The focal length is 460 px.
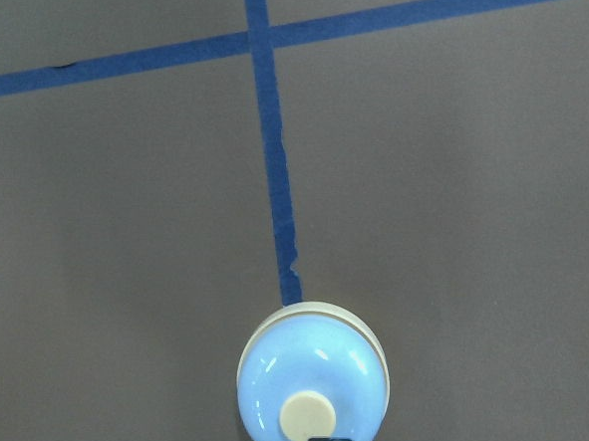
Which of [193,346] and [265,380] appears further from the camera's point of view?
[193,346]

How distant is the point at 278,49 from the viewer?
0.677 feet

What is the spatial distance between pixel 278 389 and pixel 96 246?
0.368 feet

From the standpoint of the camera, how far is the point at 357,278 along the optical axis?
0.205 metres

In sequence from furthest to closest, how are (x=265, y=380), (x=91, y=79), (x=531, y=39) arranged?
(x=91, y=79)
(x=531, y=39)
(x=265, y=380)

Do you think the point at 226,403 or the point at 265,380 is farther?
the point at 226,403

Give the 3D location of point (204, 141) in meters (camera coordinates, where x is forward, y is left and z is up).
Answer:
(0.211, 0.041, 0.036)

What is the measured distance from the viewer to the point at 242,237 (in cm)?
21.0

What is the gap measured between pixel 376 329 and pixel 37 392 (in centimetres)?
16.5

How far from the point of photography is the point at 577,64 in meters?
0.193

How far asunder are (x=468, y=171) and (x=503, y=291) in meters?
0.054

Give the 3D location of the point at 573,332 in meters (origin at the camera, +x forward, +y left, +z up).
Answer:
(0.196, -0.119, -0.048)

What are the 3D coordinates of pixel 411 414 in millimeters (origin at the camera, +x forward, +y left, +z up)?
(205, -52, -86)

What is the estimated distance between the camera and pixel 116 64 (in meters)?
0.214

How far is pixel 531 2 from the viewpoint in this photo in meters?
0.194

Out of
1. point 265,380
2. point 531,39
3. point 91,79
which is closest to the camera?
point 265,380

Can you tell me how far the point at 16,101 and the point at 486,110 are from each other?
0.716ft

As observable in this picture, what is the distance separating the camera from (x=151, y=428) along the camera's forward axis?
21.6cm

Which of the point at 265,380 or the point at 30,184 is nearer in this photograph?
the point at 265,380

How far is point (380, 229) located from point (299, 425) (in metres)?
0.087

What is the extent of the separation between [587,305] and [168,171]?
0.192 metres

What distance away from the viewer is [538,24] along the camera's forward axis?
0.194m

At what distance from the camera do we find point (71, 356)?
0.721ft
